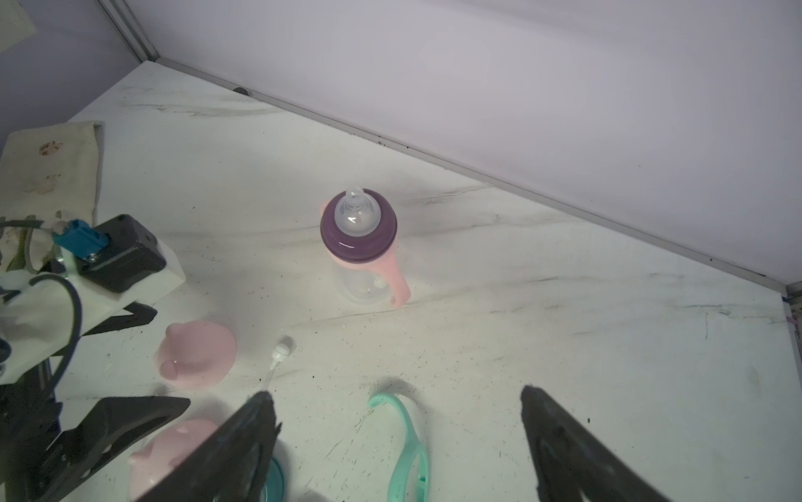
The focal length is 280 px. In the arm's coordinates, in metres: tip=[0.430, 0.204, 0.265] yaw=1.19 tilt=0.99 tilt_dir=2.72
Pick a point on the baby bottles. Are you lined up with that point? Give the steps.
Baby bottles: at (360, 243)
Spot straight below the gripper: (383, 415)
Offset right in the image ≈ -0.025 m
Offset up in the image ≈ 0.115 m
Image right, in the arm's axes = (cos(yaw), sin(yaw)) = (cos(1.19), sin(1.19)) = (0.372, 0.928)
Image up, in the arm's axes = (-sin(yaw), cos(yaw)) = (-0.928, 0.372)
Move = offset right × image right + offset up × image up = -0.025 × (0.372, 0.928) + 0.115 × (-0.928, 0.372) = (-0.116, 0.020) m
Target = tip + move = (0.430, 0.204) + (-0.116, 0.020) = (0.314, 0.224) m
Length of the move = √((-0.116)² + 0.020²) = 0.118 m
Lined up (within 0.02 m)? 0.118 ≥ 0.02, so no
